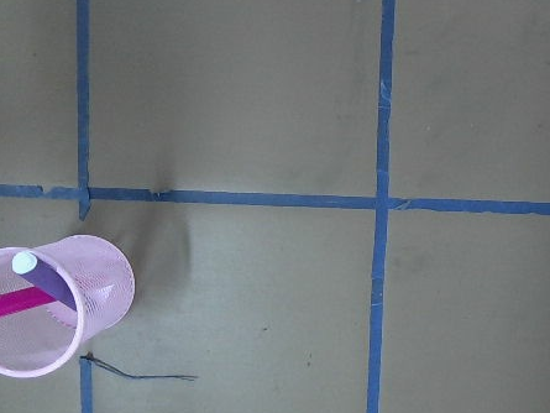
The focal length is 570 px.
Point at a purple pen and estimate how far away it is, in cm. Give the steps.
Location: (26, 265)
Edges: (14, 256), (71, 294)
Apparent span = sqrt((71 - 14)^2 + (294 - 256)^2) = 69 px
Physical span: about 4.8 cm
Distance from the camera = focal length * physical span / apparent span = 570 * 4.8 / 69 = 39.7 cm
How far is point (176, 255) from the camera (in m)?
0.481
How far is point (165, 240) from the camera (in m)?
0.479
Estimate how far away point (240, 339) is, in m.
0.487
